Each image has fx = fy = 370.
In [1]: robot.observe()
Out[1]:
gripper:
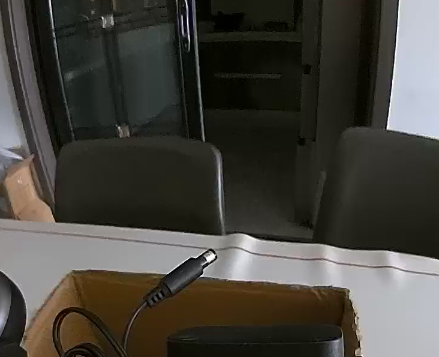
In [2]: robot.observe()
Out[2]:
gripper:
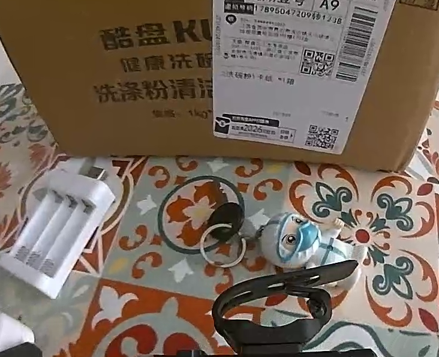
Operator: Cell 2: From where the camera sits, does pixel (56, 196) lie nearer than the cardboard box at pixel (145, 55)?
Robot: No.
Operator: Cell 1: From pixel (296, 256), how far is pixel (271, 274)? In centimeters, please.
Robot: 5.3
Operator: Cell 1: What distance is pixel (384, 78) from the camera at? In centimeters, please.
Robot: 114.6
